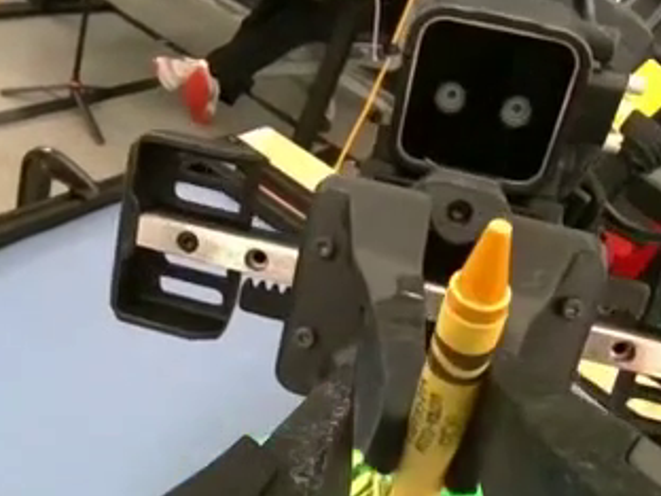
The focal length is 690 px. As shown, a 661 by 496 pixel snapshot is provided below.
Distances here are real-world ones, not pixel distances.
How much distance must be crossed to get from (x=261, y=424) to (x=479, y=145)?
363mm

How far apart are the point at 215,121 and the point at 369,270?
246.0 centimetres

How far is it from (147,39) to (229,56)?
63.0 cm

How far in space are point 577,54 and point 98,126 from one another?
232.6cm

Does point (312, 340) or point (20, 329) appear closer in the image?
point (312, 340)

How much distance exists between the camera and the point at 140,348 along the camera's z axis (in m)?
0.525

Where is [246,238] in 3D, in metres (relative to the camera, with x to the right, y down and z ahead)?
(-0.023, -0.003, 0.191)

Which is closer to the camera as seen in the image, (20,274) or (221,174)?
(221,174)

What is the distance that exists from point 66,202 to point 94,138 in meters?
1.772

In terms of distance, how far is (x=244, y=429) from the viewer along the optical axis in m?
0.500

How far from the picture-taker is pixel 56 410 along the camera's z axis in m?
0.456

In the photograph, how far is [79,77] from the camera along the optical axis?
2381mm

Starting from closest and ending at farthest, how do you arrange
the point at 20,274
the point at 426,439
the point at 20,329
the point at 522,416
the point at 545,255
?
the point at 522,416
the point at 426,439
the point at 545,255
the point at 20,329
the point at 20,274

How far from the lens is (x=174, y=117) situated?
254.7 centimetres

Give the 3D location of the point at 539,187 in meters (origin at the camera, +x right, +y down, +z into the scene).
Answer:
(0.061, -0.018, 0.200)

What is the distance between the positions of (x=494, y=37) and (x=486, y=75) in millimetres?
10

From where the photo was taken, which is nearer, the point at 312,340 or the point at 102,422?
the point at 312,340

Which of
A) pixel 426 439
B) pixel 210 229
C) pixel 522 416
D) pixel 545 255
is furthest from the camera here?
pixel 210 229

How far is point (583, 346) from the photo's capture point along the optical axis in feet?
0.543

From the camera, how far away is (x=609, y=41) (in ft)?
0.600

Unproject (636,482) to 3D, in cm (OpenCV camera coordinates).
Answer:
(2.9, 2.2, 6.4)

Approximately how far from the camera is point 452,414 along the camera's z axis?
0.104 meters

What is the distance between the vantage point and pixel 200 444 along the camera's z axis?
0.476 m
